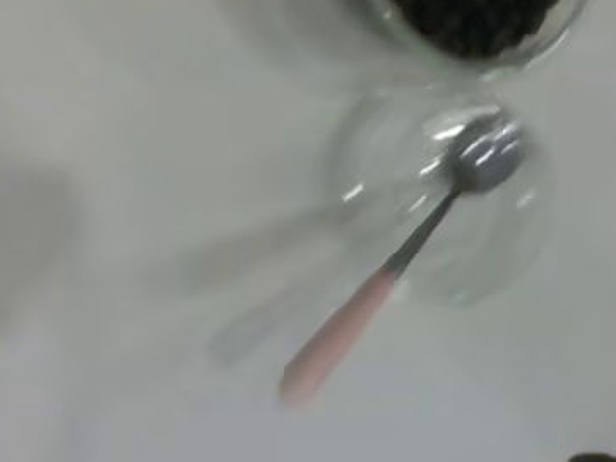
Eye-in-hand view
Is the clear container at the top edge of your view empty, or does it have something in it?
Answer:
It has dark pieces in it.
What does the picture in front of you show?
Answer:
It shows a spoon with a pink handle resting across a clear glass container on a pale surface, with another clear container of dark pieces partly in view.
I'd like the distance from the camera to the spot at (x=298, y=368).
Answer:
approx. 38.3 centimeters
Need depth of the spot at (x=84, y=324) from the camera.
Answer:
approx. 34.7 centimeters
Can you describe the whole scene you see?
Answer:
A pale, plain surface fills most of the view, with soft shadows across it. A spoon with a metal head and a pink handle lies over a round, clear container, its handle pointing toward the bottom of the view. At the top, another clear container holding dark pieces is partly cut off, and a small dark shape shows at the bottom right corner.
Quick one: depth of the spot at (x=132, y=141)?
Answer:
approx. 34.6 centimeters
